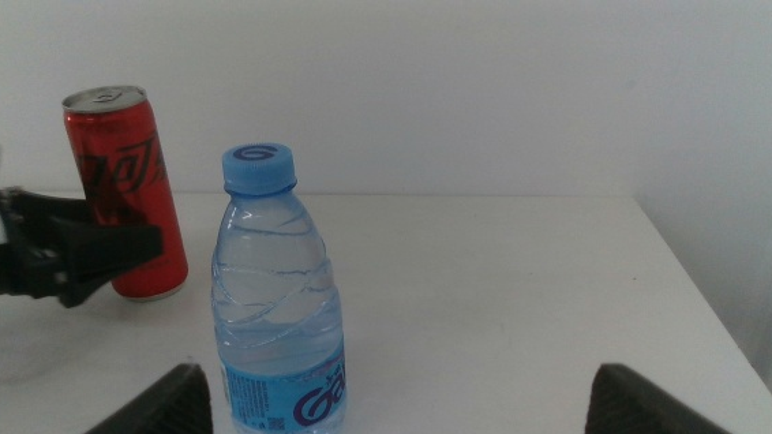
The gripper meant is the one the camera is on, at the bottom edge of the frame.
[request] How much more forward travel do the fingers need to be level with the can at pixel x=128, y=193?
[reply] Approx. 0.313 m
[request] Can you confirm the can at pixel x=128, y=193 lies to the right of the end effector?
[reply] No
